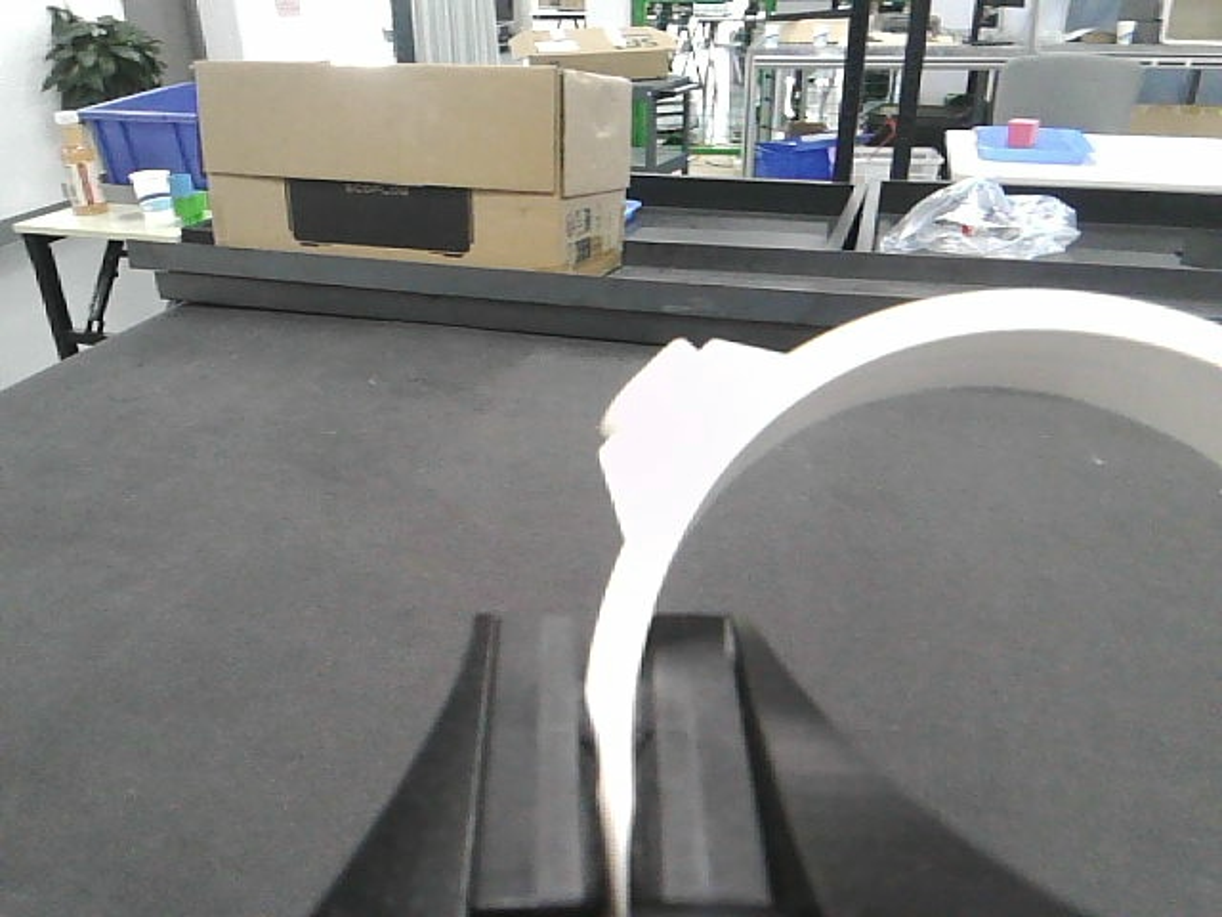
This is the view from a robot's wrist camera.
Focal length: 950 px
Before I go further, how long is the cardboard box?
(A) 3.2 feet
(B) 1.7 feet
=> B
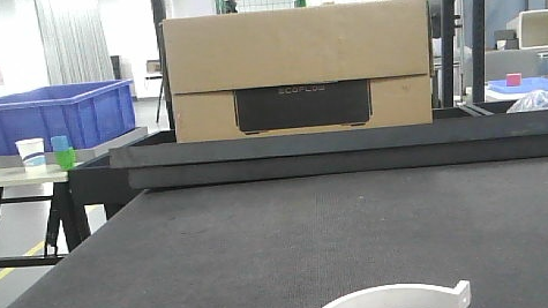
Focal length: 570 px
Before I go further, how long is the black panel?
(A) 0.8 feet
(B) 0.4 feet
=> A
